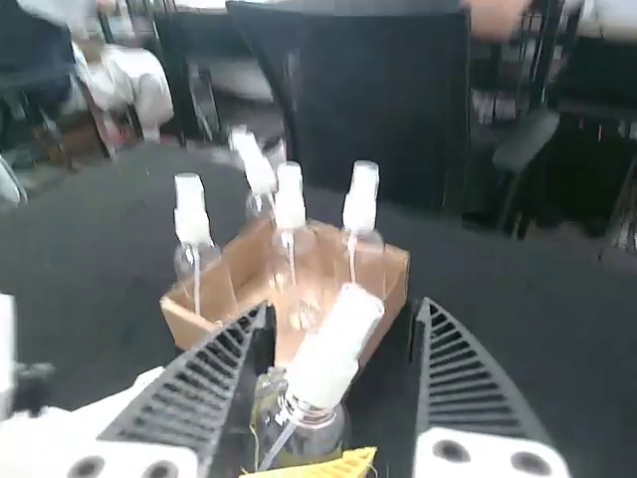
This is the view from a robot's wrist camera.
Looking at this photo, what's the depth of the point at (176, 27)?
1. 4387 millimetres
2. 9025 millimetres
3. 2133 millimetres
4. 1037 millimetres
3.
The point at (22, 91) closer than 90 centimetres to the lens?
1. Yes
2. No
2.
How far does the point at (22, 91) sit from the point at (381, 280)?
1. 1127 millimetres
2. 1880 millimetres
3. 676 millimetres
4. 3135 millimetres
2.
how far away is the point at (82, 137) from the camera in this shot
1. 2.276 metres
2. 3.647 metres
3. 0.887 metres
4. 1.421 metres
1.
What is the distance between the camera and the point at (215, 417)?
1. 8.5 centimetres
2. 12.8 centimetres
1.
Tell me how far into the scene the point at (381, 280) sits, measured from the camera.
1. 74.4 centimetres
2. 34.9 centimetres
2.
